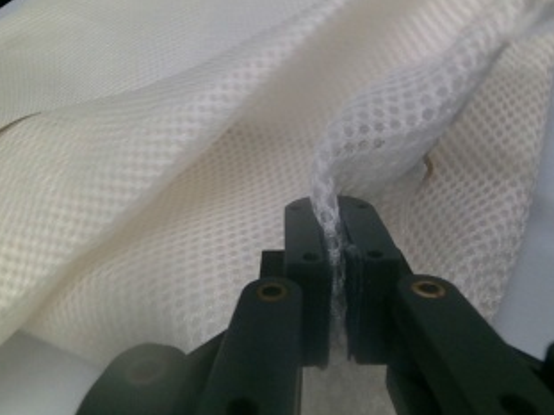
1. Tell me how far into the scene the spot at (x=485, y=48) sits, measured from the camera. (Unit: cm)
About 9.5 centimetres
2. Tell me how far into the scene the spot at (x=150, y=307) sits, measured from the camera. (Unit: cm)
About 11.6 centimetres
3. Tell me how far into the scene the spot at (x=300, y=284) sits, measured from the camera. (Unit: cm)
About 7.6 centimetres
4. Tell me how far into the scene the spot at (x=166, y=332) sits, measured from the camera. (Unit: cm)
About 11.0 centimetres
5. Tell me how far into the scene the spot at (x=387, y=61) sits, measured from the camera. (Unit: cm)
About 15.0 centimetres
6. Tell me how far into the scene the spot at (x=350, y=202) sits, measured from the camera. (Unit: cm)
About 9.9 centimetres
